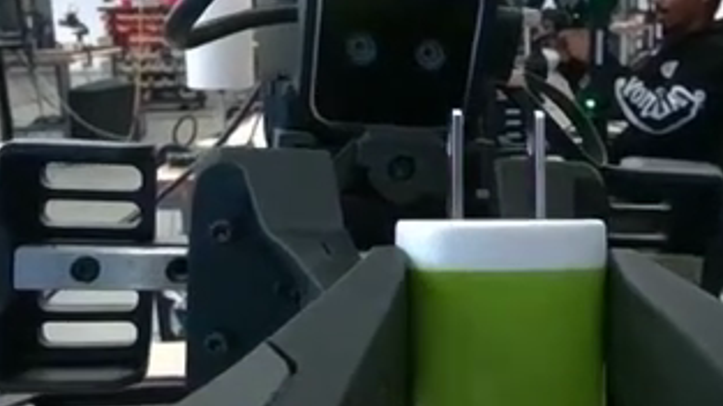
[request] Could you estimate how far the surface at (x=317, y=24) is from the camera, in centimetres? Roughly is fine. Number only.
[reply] 18
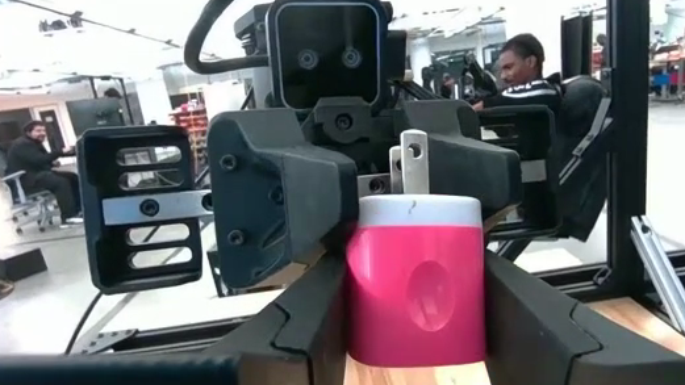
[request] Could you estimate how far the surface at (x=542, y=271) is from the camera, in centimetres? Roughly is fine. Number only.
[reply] 62
